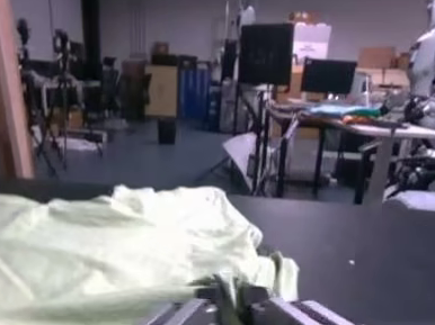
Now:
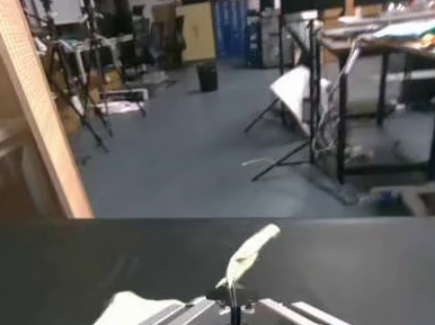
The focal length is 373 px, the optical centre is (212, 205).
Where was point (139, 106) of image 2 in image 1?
[97, 146]
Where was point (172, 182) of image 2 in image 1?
hidden
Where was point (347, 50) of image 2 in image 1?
[289, 120]
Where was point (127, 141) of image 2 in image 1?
[81, 175]
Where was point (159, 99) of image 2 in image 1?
[117, 144]
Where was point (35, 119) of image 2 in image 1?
[14, 122]
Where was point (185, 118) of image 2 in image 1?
[140, 164]
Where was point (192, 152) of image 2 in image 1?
hidden
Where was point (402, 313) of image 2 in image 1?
[280, 235]
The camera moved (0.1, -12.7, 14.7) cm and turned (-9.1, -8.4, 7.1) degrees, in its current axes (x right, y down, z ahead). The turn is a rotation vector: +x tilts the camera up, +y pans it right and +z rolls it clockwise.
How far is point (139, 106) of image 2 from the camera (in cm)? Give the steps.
In image 1: (97, 146)
Lens distortion: small
Corrected for the turn = (97, 146) rotated by (9.1, 8.4, -7.1) degrees = (142, 98)
Shift in y = 98 − 106 = -8 px, too small to triangulate
Depth by eye ≈ 435.3 cm
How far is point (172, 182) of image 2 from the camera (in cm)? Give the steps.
In image 1: hidden, so can't triangulate
Depth by eye ≈ 249.4 cm
